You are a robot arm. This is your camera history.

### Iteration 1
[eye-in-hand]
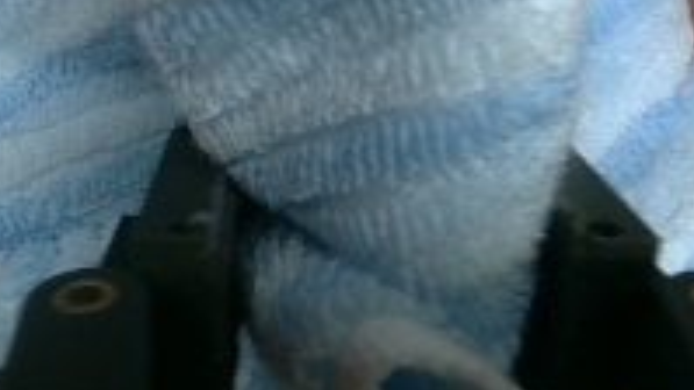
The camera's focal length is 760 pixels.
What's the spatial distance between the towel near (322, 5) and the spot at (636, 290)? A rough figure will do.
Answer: It comes to 0.04 m.

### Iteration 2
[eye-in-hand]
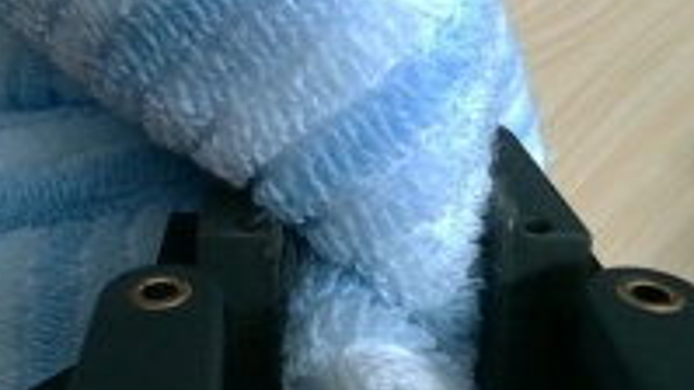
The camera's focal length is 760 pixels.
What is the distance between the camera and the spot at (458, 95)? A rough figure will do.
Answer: It's roughly 0.08 m from the lens.
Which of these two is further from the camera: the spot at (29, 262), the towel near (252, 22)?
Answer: It's the spot at (29, 262).
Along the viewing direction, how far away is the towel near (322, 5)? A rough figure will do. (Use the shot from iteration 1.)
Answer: Looks like 0.08 m.
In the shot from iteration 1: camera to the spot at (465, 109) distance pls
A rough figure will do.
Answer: Estimated at 0.08 m.
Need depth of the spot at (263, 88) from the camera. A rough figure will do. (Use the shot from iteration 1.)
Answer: It's about 0.08 m away.
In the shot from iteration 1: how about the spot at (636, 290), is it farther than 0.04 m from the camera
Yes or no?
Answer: Yes
